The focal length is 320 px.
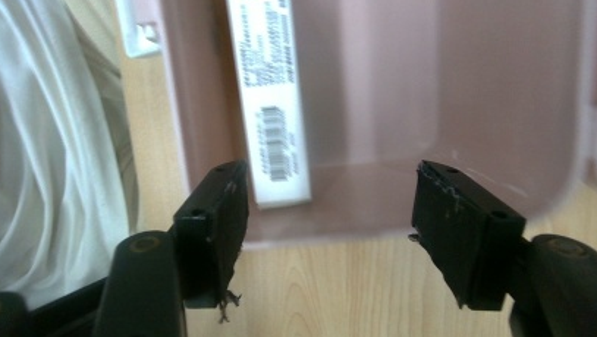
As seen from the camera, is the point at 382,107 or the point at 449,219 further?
the point at 382,107

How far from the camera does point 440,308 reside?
0.28 meters

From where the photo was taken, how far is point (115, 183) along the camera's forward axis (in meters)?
0.30

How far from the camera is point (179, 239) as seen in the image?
2.79 inches

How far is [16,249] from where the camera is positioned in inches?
11.21

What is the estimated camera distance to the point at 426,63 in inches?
9.04

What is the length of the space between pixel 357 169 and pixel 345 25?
4.15 inches

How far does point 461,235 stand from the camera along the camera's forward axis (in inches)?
3.10

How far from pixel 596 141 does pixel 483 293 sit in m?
0.10

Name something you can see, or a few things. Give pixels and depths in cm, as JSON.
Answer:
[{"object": "white labelled strip", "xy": [273, 97], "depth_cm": 15.2}]

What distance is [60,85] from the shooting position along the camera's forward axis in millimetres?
262

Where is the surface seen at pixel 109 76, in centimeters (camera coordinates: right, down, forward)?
(-17.6, -8.5, 29.5)

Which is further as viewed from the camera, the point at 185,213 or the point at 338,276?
the point at 338,276

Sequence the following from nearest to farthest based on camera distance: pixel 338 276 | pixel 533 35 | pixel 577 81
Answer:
pixel 577 81 < pixel 533 35 < pixel 338 276

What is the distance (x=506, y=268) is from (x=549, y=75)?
0.354ft

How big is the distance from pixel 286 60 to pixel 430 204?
0.307 feet

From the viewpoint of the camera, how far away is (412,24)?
22.4 centimetres

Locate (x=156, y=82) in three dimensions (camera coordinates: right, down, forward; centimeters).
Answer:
(-10.9, -6.6, 24.4)
